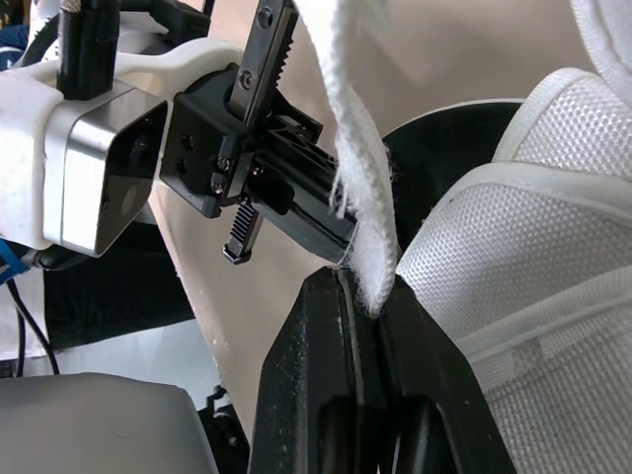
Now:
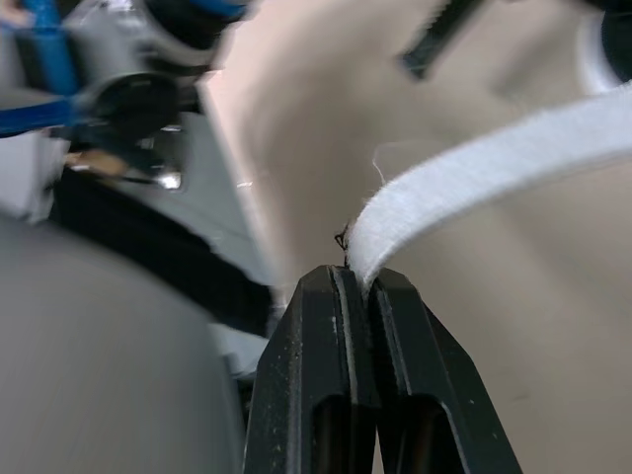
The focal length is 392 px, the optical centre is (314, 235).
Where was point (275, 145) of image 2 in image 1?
[189, 241]
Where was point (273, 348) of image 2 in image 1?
on the gripper
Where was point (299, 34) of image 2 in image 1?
hidden
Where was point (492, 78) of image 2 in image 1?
hidden
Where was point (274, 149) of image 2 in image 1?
[190, 245]
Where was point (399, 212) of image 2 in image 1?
moved
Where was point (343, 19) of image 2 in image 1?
hidden
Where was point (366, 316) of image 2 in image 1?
on the gripper
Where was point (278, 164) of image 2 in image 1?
[195, 261]
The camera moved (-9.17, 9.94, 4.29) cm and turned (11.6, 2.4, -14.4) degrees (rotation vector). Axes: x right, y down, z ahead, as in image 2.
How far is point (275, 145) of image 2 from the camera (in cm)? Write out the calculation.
Match in image 1: (189, 241)
Lens distortion: small
Without the rotation = (189, 241) rotated by (-11.6, -2.4, 14.4) degrees = (161, 287)
Parallax in y = 287 − 145 = 142 px
Pixels from centre = 287 − 235 = 52 px
Depth = (focal length × move down − pixels from centre × move ahead) ÷ parallax = (392 × 9.94 − 52 × 4.29) ÷ 142 = (3896.48 − 223.08) ÷ 142 = 3673.4 ÷ 142 = 25.9 cm
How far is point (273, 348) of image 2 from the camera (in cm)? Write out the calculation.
Match in image 1: it moves with the camera, so can't triangulate
Depth ≈ 6.5 cm
